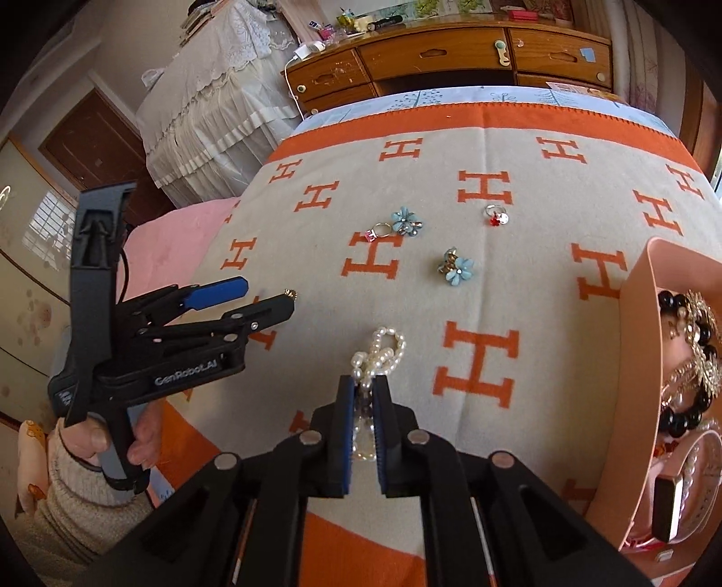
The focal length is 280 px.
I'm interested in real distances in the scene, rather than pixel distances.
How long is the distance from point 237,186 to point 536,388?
1.644 metres

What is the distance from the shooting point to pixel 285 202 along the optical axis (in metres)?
0.301

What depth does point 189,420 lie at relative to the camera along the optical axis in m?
0.215

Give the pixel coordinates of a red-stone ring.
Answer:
(496,215)

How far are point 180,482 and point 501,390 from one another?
0.286 metres

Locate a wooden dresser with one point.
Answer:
(451, 58)

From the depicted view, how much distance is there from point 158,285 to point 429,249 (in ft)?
2.720

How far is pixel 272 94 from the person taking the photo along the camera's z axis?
87.0 cm

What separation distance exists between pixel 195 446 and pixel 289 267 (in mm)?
193

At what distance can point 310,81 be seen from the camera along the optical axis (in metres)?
0.772

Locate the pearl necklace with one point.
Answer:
(378, 352)

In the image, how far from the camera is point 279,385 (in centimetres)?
19.1

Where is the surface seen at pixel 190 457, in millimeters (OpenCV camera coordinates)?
(-161, 137, 196)

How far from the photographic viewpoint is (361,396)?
12.2 centimetres

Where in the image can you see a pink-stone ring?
(377,232)

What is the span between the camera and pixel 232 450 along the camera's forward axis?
18.2 cm

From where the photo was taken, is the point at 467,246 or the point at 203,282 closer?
the point at 467,246

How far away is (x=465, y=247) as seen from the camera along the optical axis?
181mm

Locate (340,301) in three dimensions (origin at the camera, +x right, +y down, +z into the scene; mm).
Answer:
(-16, -7, 203)

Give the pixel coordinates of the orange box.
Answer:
[641, 342]

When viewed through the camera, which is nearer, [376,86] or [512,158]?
[512,158]

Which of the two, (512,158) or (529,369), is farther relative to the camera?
(512,158)
